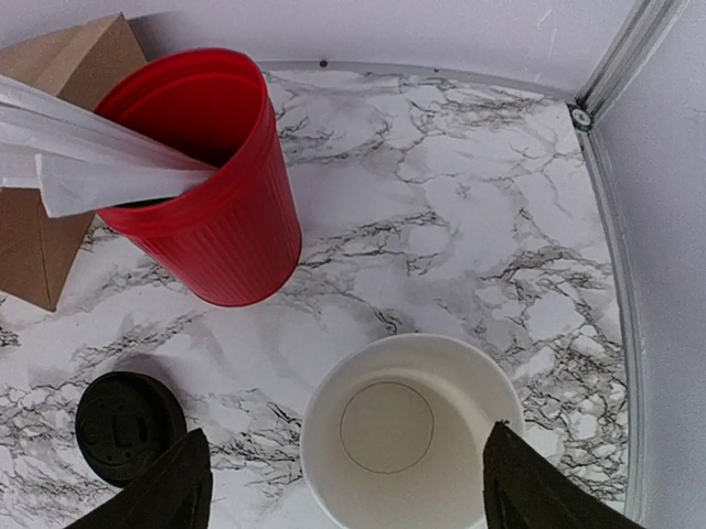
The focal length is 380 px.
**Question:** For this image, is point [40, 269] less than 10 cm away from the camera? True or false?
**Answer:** False.

